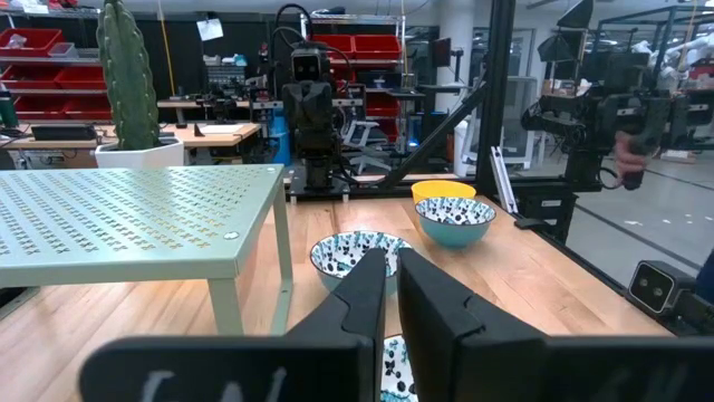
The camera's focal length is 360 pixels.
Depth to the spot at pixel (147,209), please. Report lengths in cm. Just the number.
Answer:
27.8
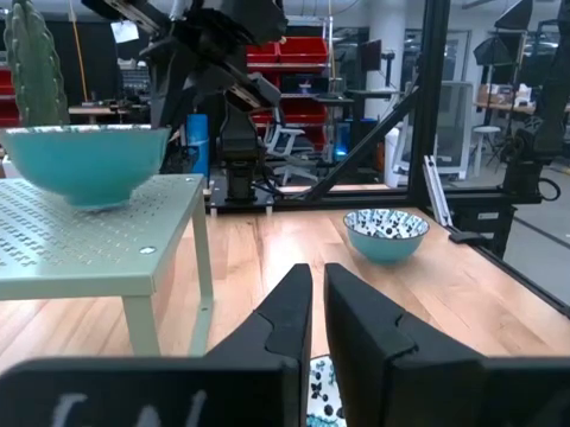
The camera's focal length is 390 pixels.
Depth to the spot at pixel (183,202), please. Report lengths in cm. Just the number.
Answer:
31.8
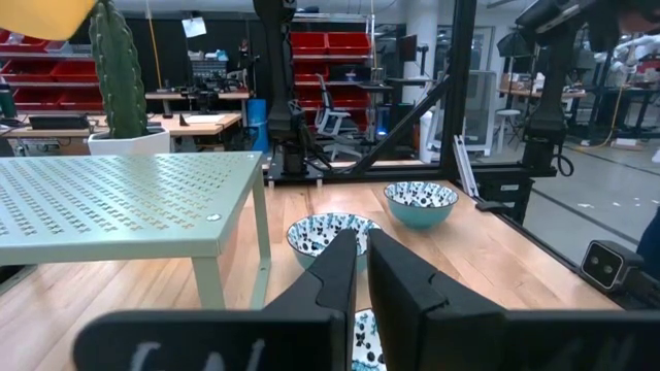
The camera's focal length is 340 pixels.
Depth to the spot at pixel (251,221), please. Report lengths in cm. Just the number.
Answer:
57.6
